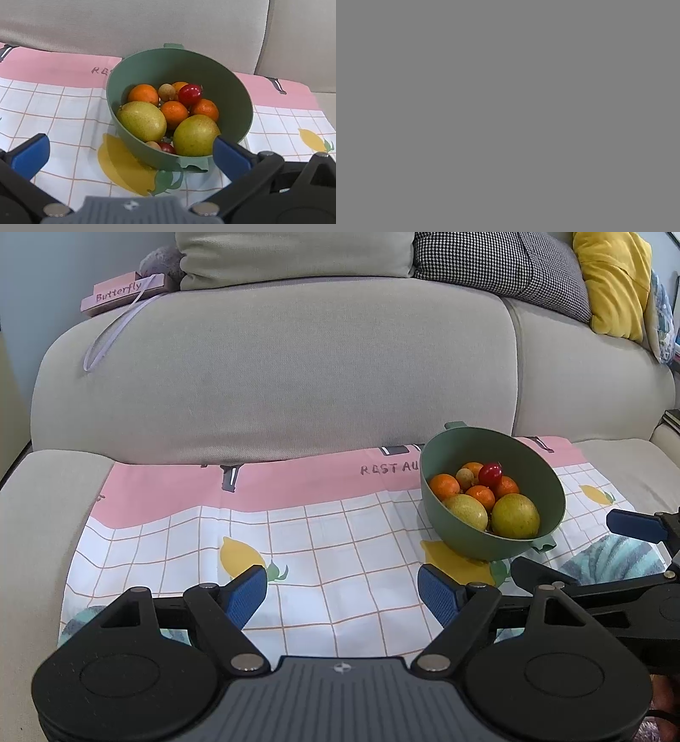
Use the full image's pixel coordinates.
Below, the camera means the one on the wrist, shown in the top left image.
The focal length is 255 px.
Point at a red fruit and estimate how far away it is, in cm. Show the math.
Position in the image: (190, 94)
Edges: (181, 103), (199, 85)
Apparent span = sqrt((199 - 181)**2 + (103 - 85)**2) = 25 px
Physical span ~ 3.7 cm
Distance = focal length * physical span / apparent span = 255 * 3.7 / 25 = 37.7 cm
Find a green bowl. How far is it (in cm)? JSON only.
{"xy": [231, 86], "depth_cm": 37.1}
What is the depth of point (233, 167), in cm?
11.1
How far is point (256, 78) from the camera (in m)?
0.51
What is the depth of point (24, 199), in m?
0.06
